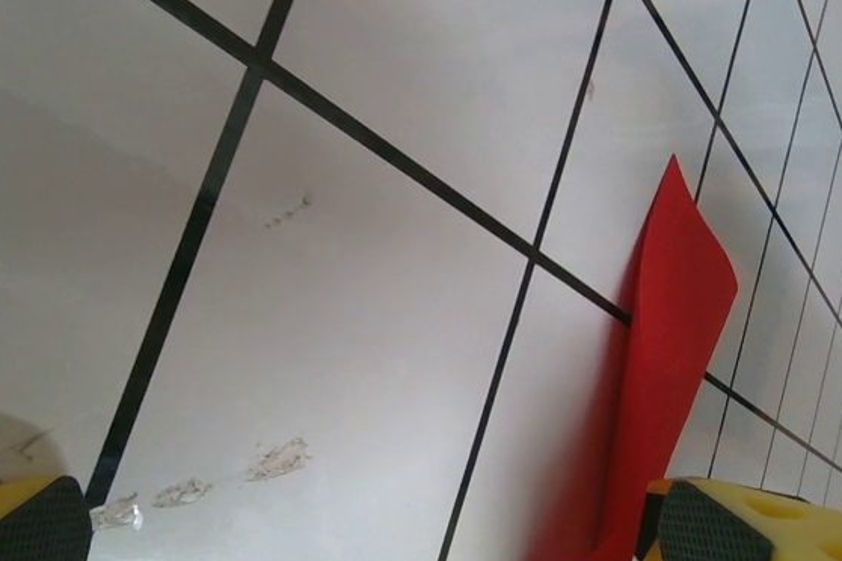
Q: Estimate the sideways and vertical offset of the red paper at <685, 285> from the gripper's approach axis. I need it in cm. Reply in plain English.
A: To line the gripper up with the red paper at <685, 285> in its own frame, it should move 12.2 centimeters right and 2.9 centimeters down.
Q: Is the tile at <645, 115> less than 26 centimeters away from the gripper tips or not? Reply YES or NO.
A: YES
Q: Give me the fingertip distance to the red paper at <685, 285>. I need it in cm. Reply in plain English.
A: The distance separating the red paper from the fingertips is 18.7 centimeters.
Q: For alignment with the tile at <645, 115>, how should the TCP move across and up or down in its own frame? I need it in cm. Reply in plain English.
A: The sideways and vertical offset from the gripper's axis to the tile at <645, 115> is 9.6 centimeters right and 3.4 centimeters up.
